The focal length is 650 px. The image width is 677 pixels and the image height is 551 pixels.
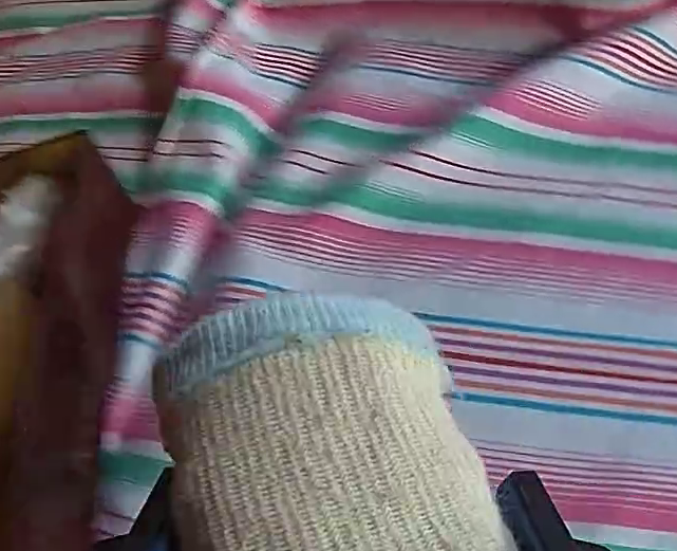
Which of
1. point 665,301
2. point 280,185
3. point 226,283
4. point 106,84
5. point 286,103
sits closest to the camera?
point 665,301

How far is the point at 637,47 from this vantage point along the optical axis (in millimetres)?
296

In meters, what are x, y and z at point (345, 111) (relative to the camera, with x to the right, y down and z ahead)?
(0.004, -0.082, 0.319)

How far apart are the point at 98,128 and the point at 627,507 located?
347 mm

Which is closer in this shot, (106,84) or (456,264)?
(456,264)

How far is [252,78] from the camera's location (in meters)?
0.356

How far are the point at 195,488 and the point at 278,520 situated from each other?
0.015 m

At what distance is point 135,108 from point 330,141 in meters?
0.142

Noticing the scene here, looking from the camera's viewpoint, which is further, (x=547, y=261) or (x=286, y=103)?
(x=286, y=103)

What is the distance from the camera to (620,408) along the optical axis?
0.678 ft

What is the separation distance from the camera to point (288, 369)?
0.343 ft

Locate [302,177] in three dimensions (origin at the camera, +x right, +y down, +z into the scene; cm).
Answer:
(-1.6, -4.5, 29.6)

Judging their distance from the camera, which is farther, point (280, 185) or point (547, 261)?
point (280, 185)

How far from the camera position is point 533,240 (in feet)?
0.840

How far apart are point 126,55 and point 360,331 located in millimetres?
387

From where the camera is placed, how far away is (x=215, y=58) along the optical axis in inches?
13.81

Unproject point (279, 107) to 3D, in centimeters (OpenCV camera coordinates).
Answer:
(-3.3, -9.3, 35.1)

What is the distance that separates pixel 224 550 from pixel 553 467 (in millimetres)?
142

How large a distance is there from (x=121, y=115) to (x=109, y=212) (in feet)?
0.409

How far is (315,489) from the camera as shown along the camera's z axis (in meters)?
0.094

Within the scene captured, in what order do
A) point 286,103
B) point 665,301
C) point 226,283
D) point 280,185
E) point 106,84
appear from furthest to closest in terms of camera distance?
point 106,84 → point 286,103 → point 280,185 → point 226,283 → point 665,301

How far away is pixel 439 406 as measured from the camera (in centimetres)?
10.8

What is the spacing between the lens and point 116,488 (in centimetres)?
22.3
